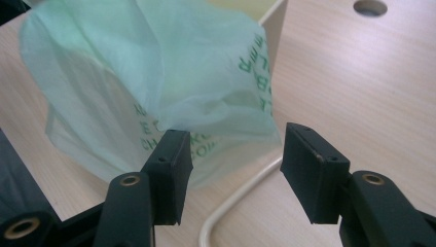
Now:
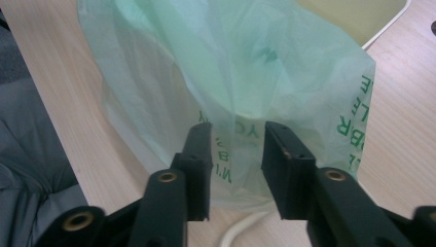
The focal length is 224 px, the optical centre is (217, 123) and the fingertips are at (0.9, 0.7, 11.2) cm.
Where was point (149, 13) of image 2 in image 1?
[79, 33]
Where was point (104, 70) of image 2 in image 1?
[51, 98]
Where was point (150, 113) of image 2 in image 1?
[101, 126]
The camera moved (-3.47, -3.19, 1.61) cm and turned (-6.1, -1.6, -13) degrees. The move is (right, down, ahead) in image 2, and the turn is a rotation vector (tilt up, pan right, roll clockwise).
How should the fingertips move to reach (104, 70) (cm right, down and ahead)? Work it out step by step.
In image 1: (51, 98)
Lens distortion: small
Without the rotation = (51, 98) rotated by (6.1, 1.6, 13) degrees = (69, 38)
Parallax in x = 69 - 104 = -35 px
Pixels from centre = 69 - 217 = -148 px
Depth = (focal length × move right - pixels from centre × move ahead) / parallax = (224 × (-3.47) - (-148) × 1.61) / (-35) = (-777.28 - (-238.28)) / (-35) = -539 / (-35) = 15.4 cm
Right of the camera = (x - centre x) × depth / focal length = (104 - 217) × 15.4 / 224 = -7.8 cm
Down from the camera = (y - centre y) × depth / focal length = (70 - 123) × 15.4 / 224 = -3.6 cm
From the fingertips = (right, down, depth) - fingertips = (-7.8, -3.6, 15.4) - (0.9, 0.7, 11.2) = (-8.7, -4.3, 4.2) cm
Is that point where the fingertips would close? no
